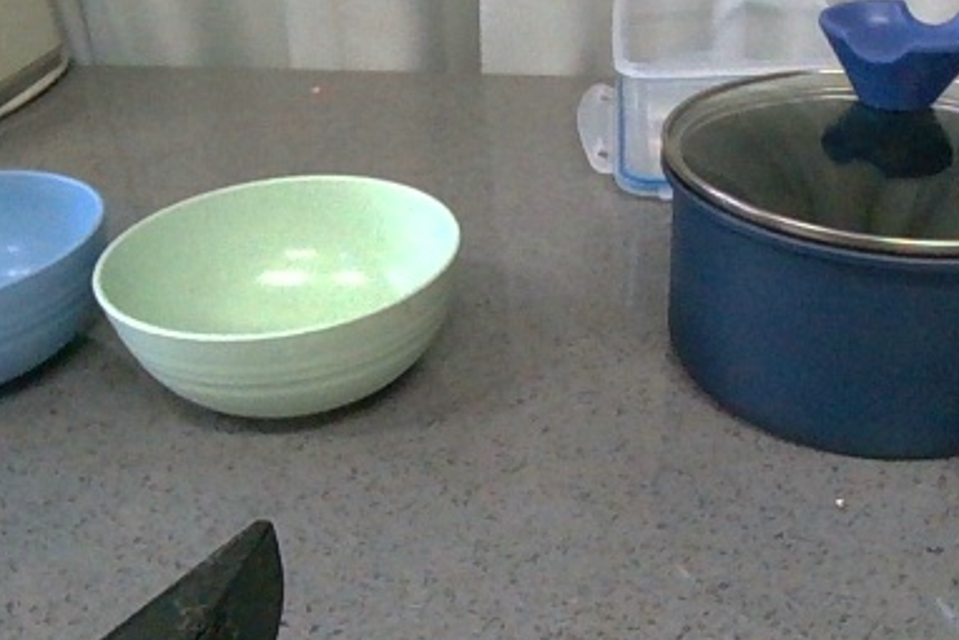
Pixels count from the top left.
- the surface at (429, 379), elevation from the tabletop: 0 millimeters.
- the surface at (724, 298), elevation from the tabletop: 51 millimeters.
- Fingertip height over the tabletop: 155 millimeters.
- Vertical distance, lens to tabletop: 226 millimeters.
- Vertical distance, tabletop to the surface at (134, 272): 49 millimeters.
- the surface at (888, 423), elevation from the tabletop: 18 millimeters.
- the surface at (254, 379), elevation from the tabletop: 37 millimeters.
